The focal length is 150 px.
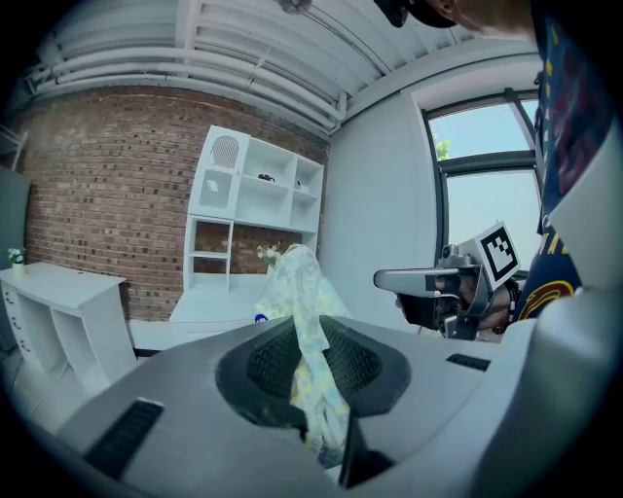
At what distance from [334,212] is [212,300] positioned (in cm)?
140.0

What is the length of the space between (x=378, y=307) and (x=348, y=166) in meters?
1.48

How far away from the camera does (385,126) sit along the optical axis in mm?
1134

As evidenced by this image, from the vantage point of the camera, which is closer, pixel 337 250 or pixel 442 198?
pixel 442 198

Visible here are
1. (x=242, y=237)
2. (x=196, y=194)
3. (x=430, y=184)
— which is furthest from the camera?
(x=242, y=237)

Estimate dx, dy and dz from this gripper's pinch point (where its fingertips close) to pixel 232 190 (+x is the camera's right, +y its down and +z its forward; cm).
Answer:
(-55.1, -43.5, 77.3)

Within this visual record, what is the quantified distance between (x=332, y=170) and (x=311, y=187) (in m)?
0.53

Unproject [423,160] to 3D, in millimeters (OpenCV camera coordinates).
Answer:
(884, -686, 892)

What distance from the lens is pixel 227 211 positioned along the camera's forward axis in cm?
87.4

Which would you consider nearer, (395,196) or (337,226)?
(395,196)

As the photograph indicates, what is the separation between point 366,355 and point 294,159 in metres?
1.39

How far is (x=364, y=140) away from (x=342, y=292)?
1.65m

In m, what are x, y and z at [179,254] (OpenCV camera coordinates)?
(-1.069, 0.066, 0.940)

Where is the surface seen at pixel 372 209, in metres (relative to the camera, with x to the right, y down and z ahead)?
(0.544, -0.333, 1.250)

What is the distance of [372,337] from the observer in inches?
2.78

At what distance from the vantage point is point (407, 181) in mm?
1007

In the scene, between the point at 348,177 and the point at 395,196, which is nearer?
the point at 395,196

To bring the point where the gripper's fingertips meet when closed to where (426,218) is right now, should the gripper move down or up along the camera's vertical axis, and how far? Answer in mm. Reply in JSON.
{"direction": "up", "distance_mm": 256}

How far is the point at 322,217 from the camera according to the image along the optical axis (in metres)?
1.73

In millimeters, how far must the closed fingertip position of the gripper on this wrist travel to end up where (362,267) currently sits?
1264

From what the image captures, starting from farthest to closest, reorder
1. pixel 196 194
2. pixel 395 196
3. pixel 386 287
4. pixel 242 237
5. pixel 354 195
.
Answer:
pixel 354 195
pixel 242 237
pixel 395 196
pixel 196 194
pixel 386 287

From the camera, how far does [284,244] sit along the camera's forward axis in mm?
1495

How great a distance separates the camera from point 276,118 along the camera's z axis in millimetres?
1349

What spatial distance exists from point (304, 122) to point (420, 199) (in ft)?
5.28

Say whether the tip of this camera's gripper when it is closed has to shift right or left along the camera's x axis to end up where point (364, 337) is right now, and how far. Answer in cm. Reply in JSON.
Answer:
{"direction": "right", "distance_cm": 2.2}

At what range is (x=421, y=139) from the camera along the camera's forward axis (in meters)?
0.88

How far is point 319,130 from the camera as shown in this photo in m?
1.68
